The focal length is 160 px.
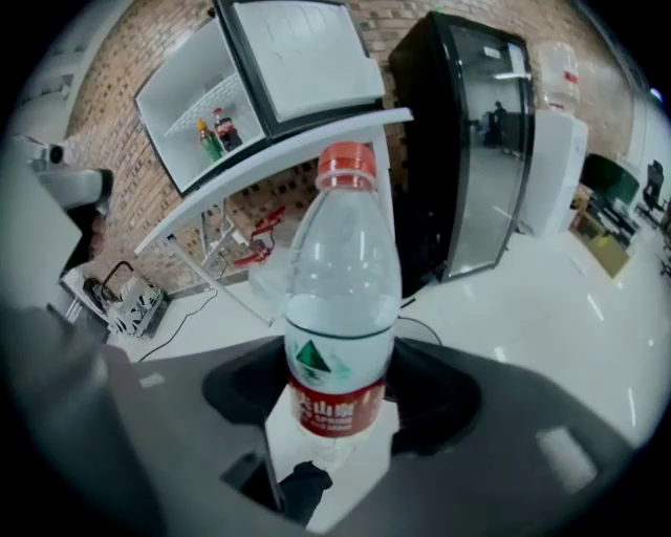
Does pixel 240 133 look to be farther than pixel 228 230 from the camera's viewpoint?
No

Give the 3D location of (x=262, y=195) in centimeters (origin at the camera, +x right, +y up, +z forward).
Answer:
(-42.7, 38.8, 80.9)

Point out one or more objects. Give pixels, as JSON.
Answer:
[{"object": "black glass-door fridge", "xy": [473, 137]}, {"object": "label band", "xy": [339, 396]}]

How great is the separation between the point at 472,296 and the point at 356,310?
2.841 ft

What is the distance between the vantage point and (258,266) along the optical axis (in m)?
0.507

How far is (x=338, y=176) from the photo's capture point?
7.1cm

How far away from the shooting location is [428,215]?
0.533 metres

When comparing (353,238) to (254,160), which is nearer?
(353,238)

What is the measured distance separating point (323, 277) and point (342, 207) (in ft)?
0.102

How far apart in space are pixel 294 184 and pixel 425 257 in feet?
2.397

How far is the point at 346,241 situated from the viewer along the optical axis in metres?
0.060

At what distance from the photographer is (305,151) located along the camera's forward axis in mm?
244

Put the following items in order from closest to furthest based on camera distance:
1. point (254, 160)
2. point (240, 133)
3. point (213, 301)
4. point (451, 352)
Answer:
point (451, 352) → point (254, 160) → point (240, 133) → point (213, 301)

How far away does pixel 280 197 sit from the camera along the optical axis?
82.0 centimetres

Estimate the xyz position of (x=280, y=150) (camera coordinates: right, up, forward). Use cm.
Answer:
(-8.6, 17.1, 20.1)

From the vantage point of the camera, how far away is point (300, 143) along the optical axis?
19.4 cm

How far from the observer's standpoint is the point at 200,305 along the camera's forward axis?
4.211 feet

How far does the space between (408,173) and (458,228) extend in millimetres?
433
